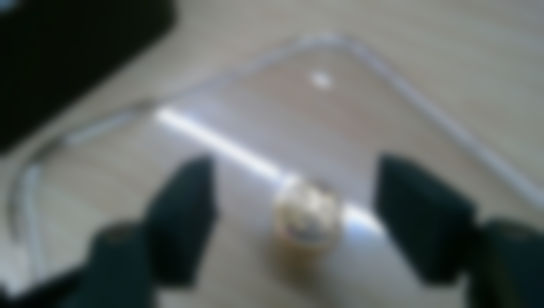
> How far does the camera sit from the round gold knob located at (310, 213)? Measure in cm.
13
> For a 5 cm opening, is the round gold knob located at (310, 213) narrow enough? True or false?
True
